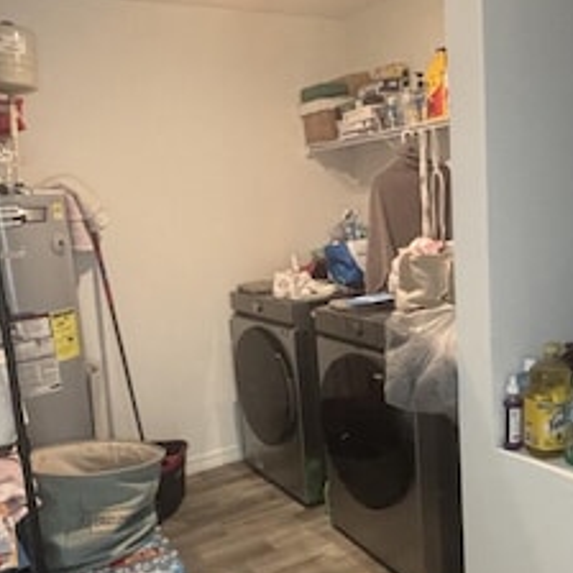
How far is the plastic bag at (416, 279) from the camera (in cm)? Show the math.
Edge pixels: (419, 237), (419, 310)
Physical size ≈ 26.7 cm
Size in pixels = 310 - 237 = 73 px
Focal length ≈ 660 px
Distance = focal length × physical size / size in pixels = 660 × 26.7 / 73 = 241.4 cm
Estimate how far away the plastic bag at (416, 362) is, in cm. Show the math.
Edge pixels: (423, 309), (422, 414)
Physical size ≈ 33.8 cm
Size in pixels = √((423 - 422)² + (414 - 309)²) = 105 px
Distance = focal length × physical size / size in pixels = 660 × 33.8 / 105 = 212.5 cm
